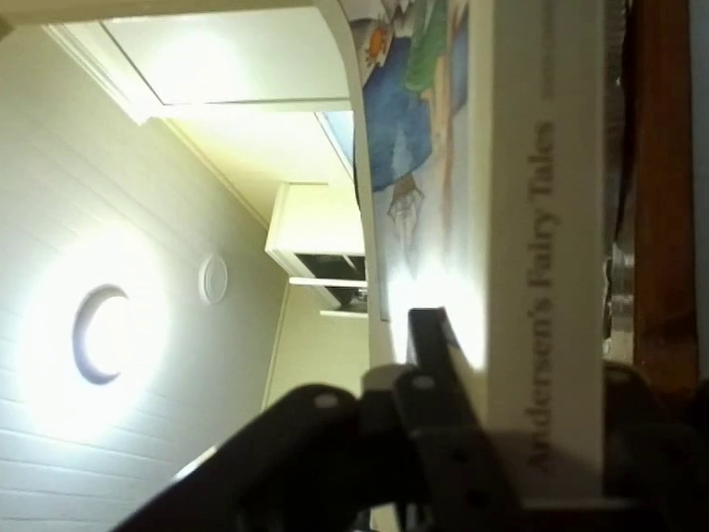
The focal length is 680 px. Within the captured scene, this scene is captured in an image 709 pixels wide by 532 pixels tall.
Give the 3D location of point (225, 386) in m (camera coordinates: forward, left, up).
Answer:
(3.399, 0.645, -0.599)

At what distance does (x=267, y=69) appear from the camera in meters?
1.66

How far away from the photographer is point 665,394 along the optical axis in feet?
1.45

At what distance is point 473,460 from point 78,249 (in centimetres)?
230.7

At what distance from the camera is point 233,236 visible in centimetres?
330.7

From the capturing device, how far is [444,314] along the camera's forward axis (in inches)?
6.10

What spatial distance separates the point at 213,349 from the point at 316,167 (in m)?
1.03

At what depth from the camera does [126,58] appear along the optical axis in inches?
73.53

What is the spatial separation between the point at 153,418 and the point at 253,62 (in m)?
1.72

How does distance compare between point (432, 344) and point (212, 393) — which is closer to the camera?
point (432, 344)

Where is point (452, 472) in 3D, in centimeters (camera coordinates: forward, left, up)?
(9.3, -1.3, -2.8)

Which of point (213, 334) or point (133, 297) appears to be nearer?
point (133, 297)

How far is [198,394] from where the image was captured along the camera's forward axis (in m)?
3.16

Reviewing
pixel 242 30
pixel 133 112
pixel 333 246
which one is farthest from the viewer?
pixel 333 246

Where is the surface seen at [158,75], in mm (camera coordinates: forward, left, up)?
(1873, 541, 526)

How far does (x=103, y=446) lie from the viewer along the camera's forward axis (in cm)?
251.3

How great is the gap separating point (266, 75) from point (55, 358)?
3.803 ft

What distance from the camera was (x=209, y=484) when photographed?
9.7 cm

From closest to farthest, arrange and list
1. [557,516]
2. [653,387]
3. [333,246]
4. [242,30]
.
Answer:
[557,516] → [653,387] → [242,30] → [333,246]

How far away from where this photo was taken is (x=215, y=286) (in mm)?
3182

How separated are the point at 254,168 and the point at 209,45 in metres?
1.35

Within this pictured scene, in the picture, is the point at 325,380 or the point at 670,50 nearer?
the point at 670,50

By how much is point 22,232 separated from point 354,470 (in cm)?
208.1
